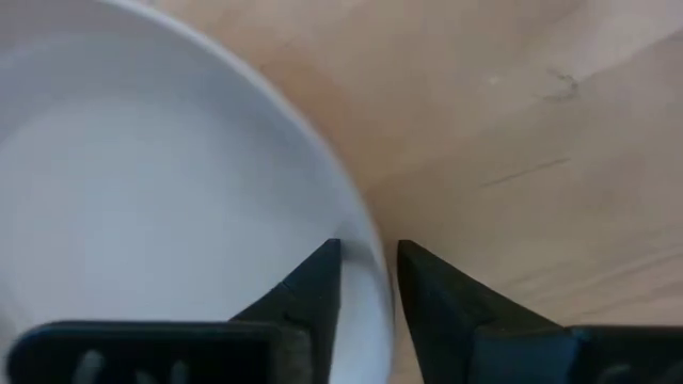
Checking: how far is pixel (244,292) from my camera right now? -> From where the picture was taken, pixel (244,292) is about 12.2cm away.
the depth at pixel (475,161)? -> Pixel (475,161) lies at roughly 9.2cm from the camera.
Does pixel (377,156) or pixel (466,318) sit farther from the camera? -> In this photo, of pixel (377,156) and pixel (466,318), the more distant one is pixel (377,156).
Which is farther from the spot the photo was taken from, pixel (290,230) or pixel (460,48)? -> Between pixel (460,48) and pixel (290,230), the one that lies farther from the camera is pixel (290,230).
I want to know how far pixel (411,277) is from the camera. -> The photo places pixel (411,277) at a depth of 9.1cm.
